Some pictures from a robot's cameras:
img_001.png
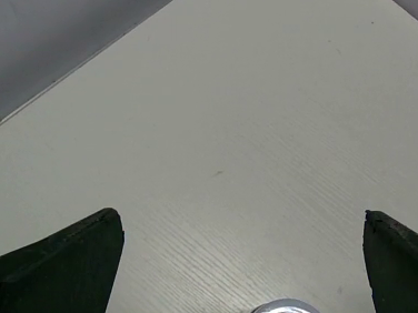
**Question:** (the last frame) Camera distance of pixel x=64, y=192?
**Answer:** The estimated depth of pixel x=64, y=192 from the camera is 382 mm.

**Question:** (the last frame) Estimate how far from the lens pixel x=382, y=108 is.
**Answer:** From where the picture was taken, pixel x=382, y=108 is about 471 mm away.

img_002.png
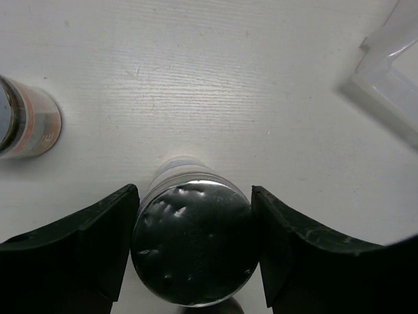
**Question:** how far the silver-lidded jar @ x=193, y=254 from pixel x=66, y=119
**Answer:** The distance of the silver-lidded jar @ x=193, y=254 from pixel x=66, y=119 is about 194 mm.

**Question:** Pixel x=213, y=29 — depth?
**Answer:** In this image, the depth of pixel x=213, y=29 is roughly 258 mm.

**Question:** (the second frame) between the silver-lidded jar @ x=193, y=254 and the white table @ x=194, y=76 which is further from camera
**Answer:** As for the silver-lidded jar @ x=193, y=254 and the white table @ x=194, y=76, the farther away is the white table.

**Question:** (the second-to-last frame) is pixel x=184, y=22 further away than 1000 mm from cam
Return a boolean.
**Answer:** False

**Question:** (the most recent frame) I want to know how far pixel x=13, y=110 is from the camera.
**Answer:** Along the camera's viewing axis, pixel x=13, y=110 is 164 mm out.

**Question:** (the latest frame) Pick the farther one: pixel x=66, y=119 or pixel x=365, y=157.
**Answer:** For pixel x=66, y=119 versus pixel x=365, y=157, the deeper object is pixel x=365, y=157.

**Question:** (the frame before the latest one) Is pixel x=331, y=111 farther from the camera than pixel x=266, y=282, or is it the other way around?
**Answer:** Of pixel x=331, y=111 and pixel x=266, y=282, the camera is farther from pixel x=331, y=111.

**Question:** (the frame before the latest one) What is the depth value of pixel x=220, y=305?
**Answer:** Pixel x=220, y=305 is at a depth of 361 mm.

